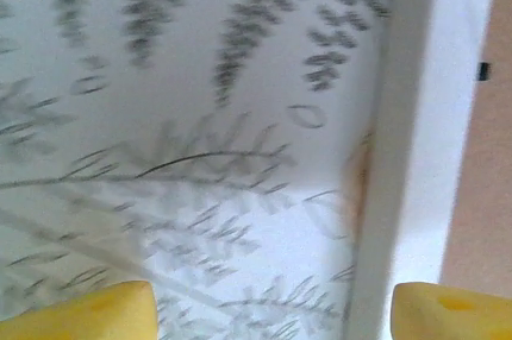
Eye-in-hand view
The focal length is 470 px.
fingertip centering move for the floral patterned cloth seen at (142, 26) - Left: 30 millimetres, up: 51 millimetres
fingertips to the floral patterned cloth along approach axis - 20 millimetres
